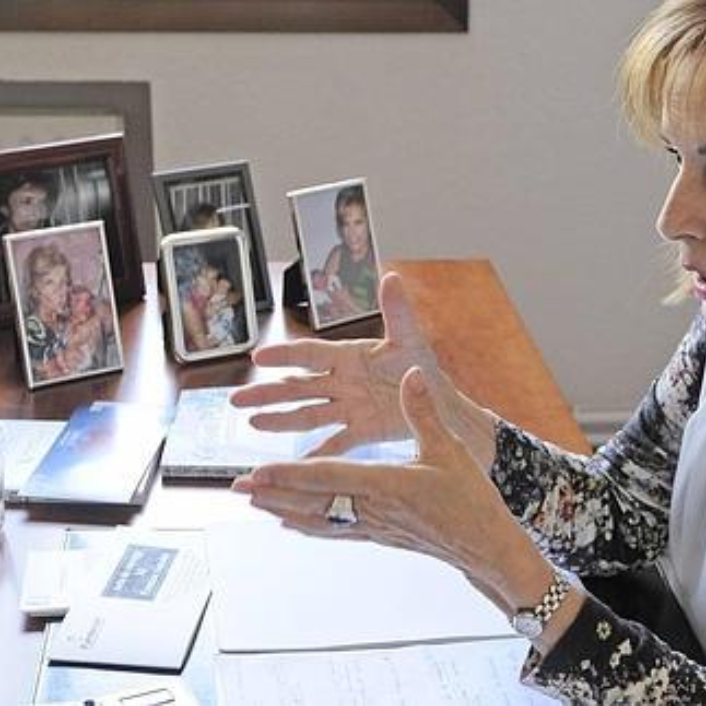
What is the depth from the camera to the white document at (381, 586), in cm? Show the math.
Edge pixels: (216, 640), (513, 628)
Actual span across the line of sight: about 25.7 cm
Span in pixels = sqrt((513 - 216)^2 + (640 - 628)^2) = 297 px
Focal length: about 1490 px
Depth = focal length * actual span / span in pixels = 1490 * 25.7 / 297 = 128.9 cm
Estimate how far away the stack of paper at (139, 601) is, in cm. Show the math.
Edge pixels: (49, 661), (205, 539)
Actual span across the line of sight: about 16.6 cm
Span in pixels = sqrt((205 - 49)^2 + (661 - 539)^2) = 198 px
Depth = focal length * actual span / span in pixels = 1490 * 16.6 / 198 = 124.9 cm
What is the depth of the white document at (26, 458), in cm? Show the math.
Edge pixels: (14, 419), (14, 501)
Actual span across the line of sight: about 8.3 cm
Span in pixels = 501 - 419 = 82 px
Depth = focal length * actual span / span in pixels = 1490 * 8.3 / 82 = 150.8 cm
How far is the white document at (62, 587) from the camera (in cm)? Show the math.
Edge pixels: (23, 572), (97, 572)
Actual span across the line of sight: about 6.4 cm
Span in pixels = 97 - 23 = 74 px
Depth = focal length * actual span / span in pixels = 1490 * 6.4 / 74 = 128.9 cm
